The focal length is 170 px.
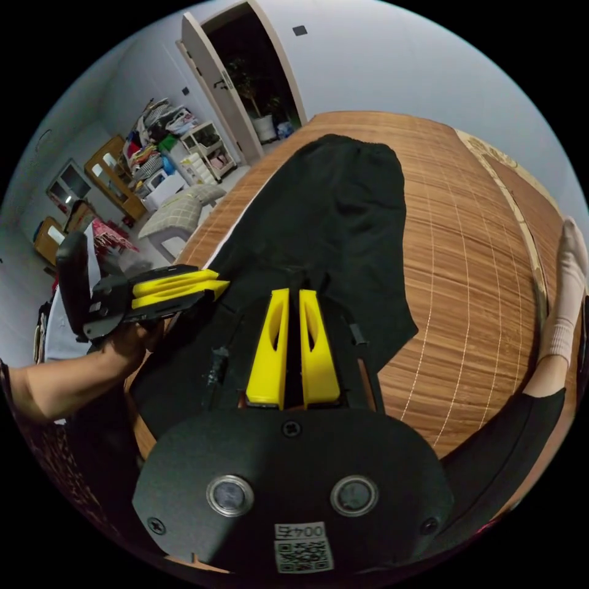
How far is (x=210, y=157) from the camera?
1.828 meters

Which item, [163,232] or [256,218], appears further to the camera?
[163,232]

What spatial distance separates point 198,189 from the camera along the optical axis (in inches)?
31.97

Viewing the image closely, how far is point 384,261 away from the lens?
0.774ft

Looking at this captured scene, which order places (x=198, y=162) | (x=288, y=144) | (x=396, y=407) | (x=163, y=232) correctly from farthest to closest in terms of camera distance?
(x=198, y=162), (x=163, y=232), (x=288, y=144), (x=396, y=407)

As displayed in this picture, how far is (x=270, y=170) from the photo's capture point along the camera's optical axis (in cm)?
48.3

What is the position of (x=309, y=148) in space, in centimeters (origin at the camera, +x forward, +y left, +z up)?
(35.0, -3.6, 39.5)

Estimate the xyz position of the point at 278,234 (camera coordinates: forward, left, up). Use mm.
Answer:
(311, 32, 122)

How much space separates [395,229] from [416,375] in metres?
0.229

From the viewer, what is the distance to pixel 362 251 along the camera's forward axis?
0.822 ft

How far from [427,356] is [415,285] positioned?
110mm

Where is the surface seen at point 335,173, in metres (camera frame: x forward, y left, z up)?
(0.305, -0.086, 0.267)

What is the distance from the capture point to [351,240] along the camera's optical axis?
0.264 metres

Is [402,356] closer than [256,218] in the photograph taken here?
Yes

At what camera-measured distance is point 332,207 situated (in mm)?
296

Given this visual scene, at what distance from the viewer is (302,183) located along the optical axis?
340mm

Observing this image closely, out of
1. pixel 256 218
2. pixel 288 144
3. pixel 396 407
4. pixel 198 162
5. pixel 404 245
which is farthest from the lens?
pixel 198 162

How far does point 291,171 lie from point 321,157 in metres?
0.084

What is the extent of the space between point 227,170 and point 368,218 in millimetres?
3020

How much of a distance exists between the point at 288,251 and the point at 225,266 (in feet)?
0.399

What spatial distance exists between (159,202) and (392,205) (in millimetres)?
2903

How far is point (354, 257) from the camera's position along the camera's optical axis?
253 mm
